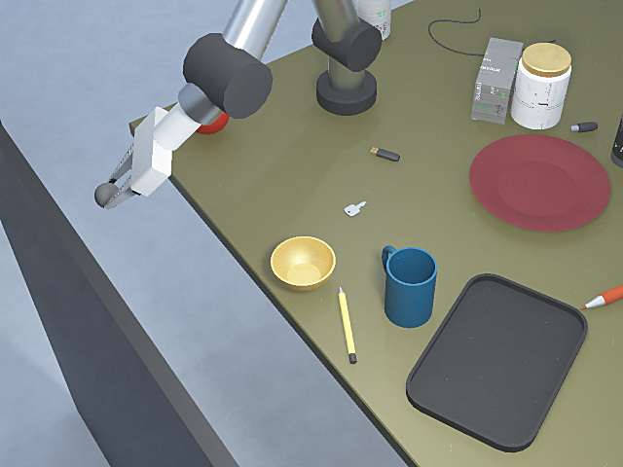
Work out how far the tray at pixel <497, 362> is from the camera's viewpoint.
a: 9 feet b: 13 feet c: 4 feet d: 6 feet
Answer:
c: 4 feet
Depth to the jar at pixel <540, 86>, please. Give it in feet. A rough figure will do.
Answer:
5 feet
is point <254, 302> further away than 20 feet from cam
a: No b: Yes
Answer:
a: No
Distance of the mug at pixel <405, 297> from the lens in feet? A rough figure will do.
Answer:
4 feet
